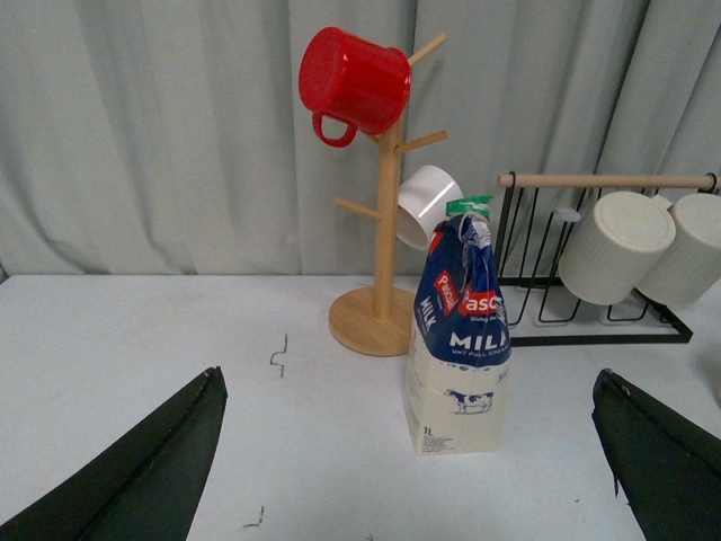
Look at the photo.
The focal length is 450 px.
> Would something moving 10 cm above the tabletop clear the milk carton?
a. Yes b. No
b
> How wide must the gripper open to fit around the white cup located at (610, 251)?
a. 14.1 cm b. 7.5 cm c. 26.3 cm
b
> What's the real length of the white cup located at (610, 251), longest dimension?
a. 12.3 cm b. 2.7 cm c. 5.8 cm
a
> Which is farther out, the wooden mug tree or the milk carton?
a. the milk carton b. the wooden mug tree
b
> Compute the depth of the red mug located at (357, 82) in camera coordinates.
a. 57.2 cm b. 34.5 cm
b
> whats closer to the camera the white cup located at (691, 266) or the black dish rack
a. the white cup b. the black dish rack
a
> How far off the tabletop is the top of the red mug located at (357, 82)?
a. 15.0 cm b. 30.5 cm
b
